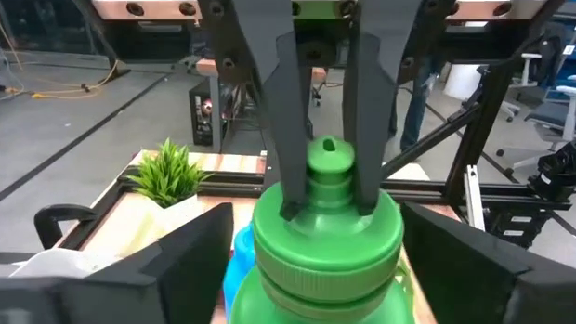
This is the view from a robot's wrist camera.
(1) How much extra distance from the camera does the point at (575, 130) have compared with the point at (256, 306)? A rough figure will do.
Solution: 81 inches
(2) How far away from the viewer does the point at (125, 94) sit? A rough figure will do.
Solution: 148 inches
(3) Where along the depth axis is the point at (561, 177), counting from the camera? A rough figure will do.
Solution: 25 inches
